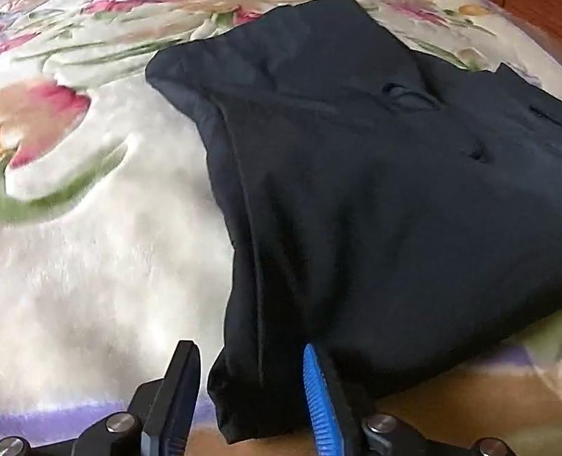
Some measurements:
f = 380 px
The distance separating pixel x=355, y=184 and the blanket at pixel x=66, y=242 is roughly 142mm.
The distance between the camera and the black trousers at pixel x=384, y=193 comes out to 166mm.
Depth-wise, of pixel x=355, y=184 and pixel x=33, y=157, the nearer is pixel x=355, y=184.
The image puts the blanket at pixel x=66, y=242 at a depth of 166mm.
In this image, the depth of pixel x=126, y=437 is roughly 65mm.
In camera coordinates, pixel x=228, y=449 has a depth of 111mm.
The scene depth at pixel x=378, y=362 is 125mm.
The camera sees pixel x=277, y=81 at a depth of 240mm.
